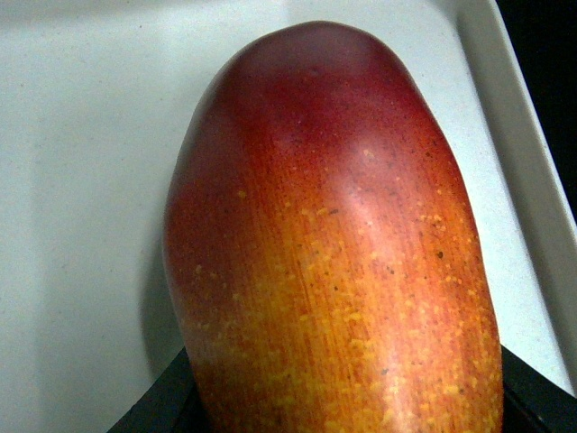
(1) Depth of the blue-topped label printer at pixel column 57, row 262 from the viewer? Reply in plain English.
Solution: I can't find the blue-topped label printer in this picture.
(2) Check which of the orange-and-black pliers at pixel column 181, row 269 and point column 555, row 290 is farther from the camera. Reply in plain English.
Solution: I can't tell, because I don't see any orange-and-black pliers.
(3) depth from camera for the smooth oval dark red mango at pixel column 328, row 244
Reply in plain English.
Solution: Its depth is about 0.056 m.
